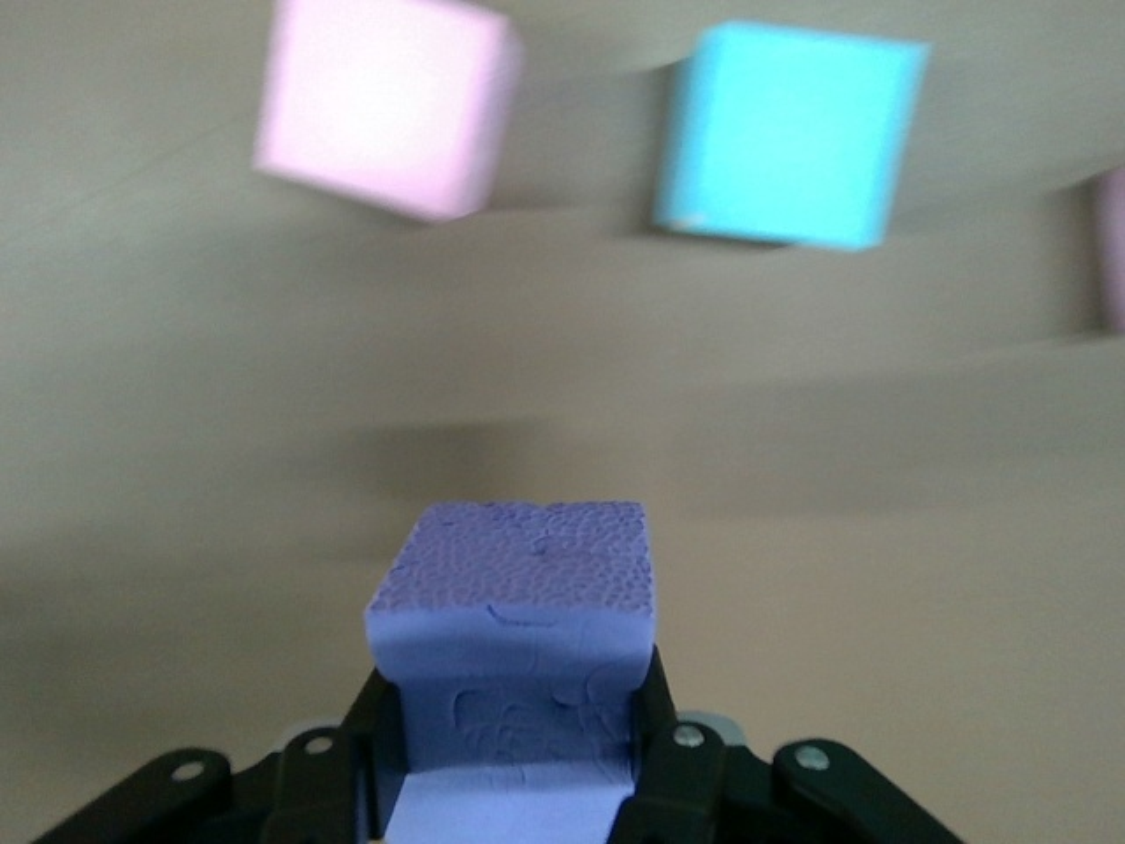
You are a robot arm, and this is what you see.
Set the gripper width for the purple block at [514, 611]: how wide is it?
Looks like 0.055 meters.
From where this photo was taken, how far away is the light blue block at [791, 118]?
Close to 0.203 meters.
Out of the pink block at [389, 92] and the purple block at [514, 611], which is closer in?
the purple block
